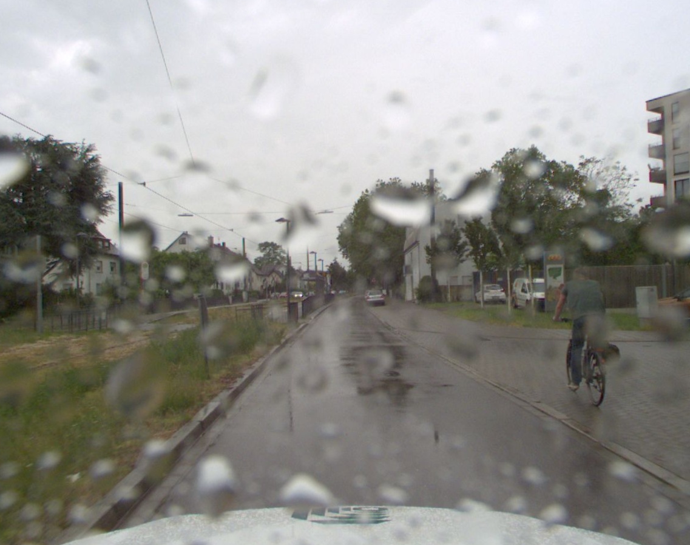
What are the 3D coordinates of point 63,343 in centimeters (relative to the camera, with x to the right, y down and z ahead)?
(-923, 233, 1903)

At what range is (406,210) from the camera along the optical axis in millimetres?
73242

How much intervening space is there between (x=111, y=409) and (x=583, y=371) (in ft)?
18.8

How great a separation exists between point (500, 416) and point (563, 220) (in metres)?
46.9

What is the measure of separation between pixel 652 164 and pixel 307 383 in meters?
70.4

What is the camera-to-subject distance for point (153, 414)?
646cm

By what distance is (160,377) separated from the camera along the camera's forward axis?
25.4 feet

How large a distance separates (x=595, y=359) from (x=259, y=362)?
631 cm

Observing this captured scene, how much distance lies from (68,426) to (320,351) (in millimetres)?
8627

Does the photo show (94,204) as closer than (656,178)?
Yes

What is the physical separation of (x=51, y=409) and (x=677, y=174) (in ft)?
238

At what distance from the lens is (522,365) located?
10949 millimetres

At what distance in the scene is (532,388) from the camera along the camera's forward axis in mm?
8645

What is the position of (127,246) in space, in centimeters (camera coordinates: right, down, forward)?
(-2937, -345, 7866)

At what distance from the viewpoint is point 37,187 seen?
1513 inches

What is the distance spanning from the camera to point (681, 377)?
8.98 meters

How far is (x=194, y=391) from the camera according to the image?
7377 millimetres

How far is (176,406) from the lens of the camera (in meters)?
7.01

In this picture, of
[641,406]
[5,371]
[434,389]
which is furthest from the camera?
[5,371]

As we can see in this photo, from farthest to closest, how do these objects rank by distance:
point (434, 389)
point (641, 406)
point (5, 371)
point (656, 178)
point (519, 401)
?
point (656, 178) > point (5, 371) > point (434, 389) > point (519, 401) > point (641, 406)

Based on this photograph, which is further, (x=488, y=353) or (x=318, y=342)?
(x=318, y=342)

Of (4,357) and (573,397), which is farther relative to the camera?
(4,357)

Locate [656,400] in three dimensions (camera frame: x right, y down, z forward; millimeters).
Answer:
(3847, 1576, 7345)
